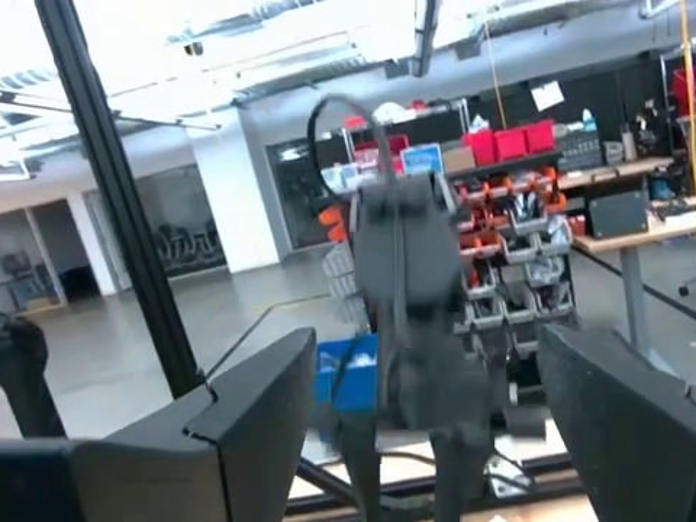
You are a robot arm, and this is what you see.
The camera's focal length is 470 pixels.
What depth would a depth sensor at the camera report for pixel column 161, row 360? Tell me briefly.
It's roughly 0.66 m from the lens.

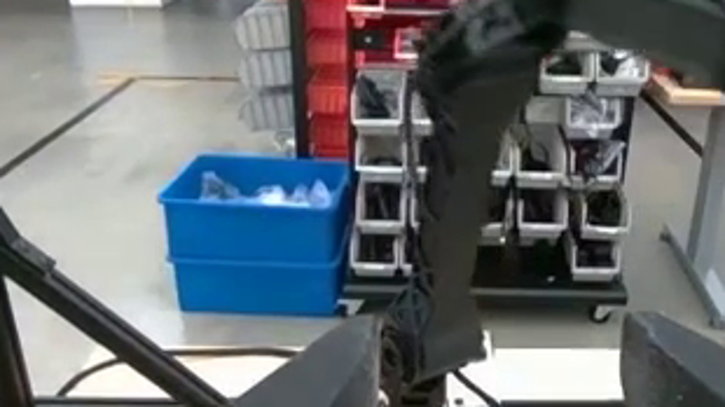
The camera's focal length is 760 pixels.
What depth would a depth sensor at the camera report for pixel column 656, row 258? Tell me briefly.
It's roughly 2.75 m from the lens.

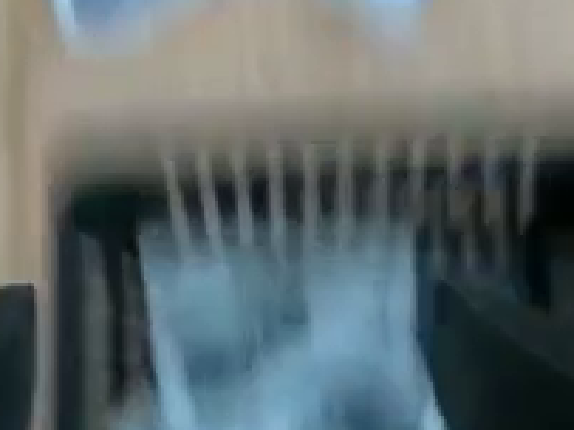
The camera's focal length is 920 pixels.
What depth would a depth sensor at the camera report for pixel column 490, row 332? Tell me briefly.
It's roughly 0.09 m from the lens.

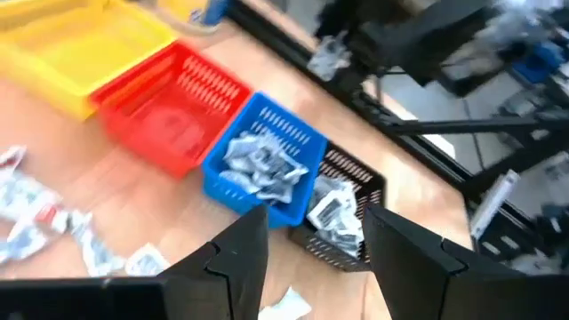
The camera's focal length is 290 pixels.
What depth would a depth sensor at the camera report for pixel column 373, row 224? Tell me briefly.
It's roughly 0.09 m from the lens.

